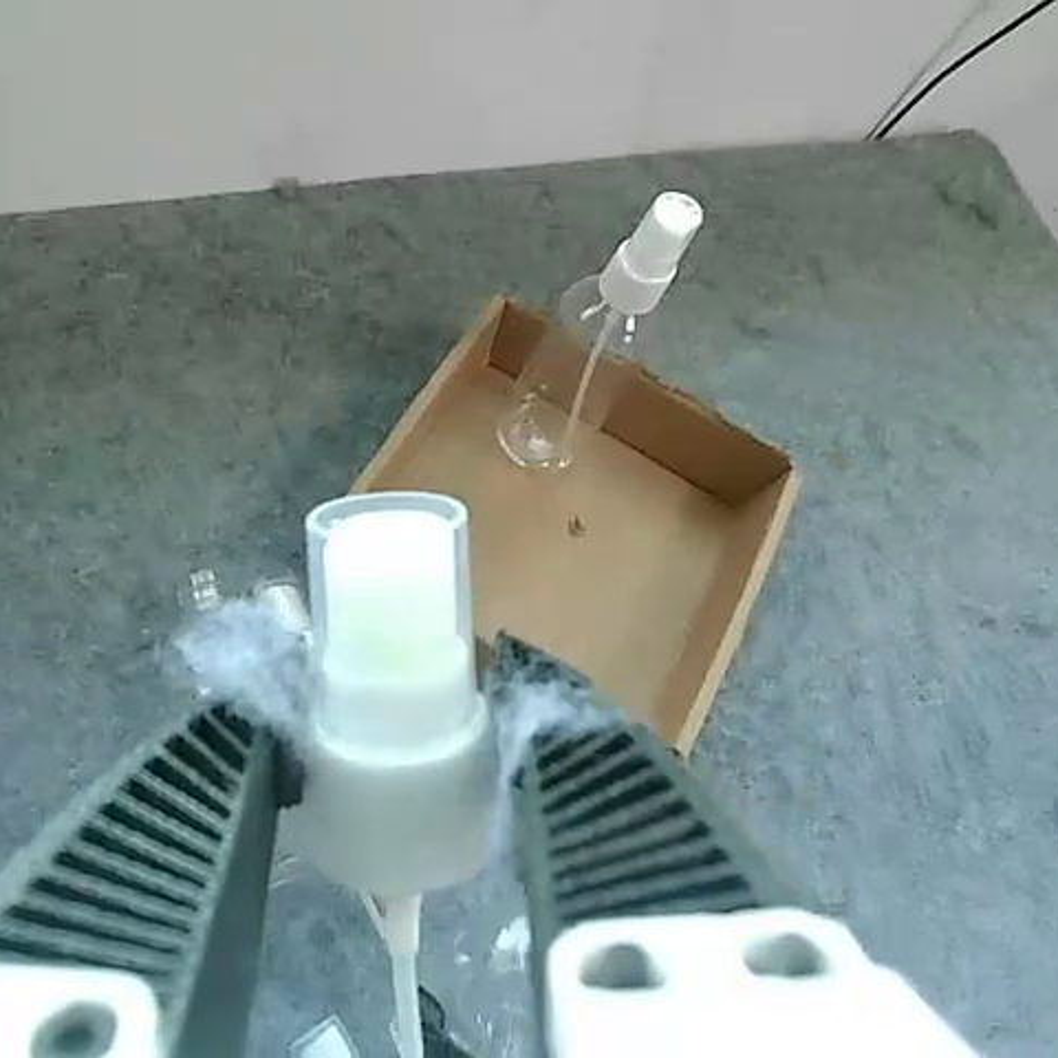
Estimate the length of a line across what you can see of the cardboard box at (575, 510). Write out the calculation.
True size ~ 16.3 cm
Edge pixels: (406, 413), (750, 611)
Apparent size = sqrt((750 - 406)**2 + (611 - 413)**2) = 397 px
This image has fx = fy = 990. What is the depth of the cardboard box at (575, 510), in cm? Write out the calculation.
Distance from the camera = focal length * true size / apparent size = 990 * 16.3 / 397 = 40.6 cm
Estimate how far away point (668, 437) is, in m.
0.446
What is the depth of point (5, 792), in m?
0.341
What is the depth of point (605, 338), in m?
0.386
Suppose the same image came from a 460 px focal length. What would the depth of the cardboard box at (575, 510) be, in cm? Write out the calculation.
Distance from the camera = focal length * true size / apparent size = 460 * 16.3 / 397 = 18.9 cm
